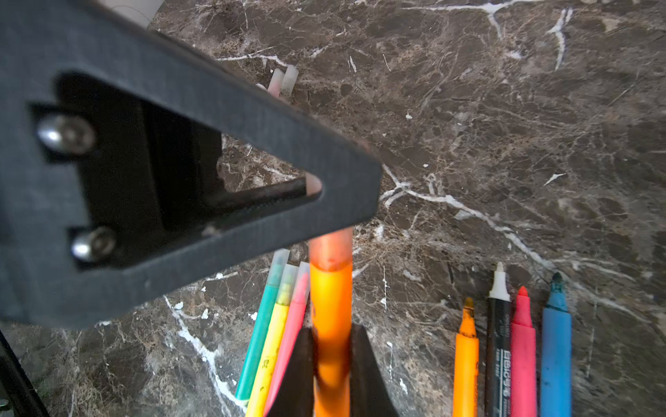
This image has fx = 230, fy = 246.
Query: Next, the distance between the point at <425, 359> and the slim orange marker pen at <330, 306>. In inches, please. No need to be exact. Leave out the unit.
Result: 6
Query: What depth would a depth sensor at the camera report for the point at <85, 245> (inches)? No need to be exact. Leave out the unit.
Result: 2
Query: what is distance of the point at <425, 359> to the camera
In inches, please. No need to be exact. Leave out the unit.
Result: 7
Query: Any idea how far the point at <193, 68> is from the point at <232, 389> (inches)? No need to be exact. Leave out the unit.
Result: 11
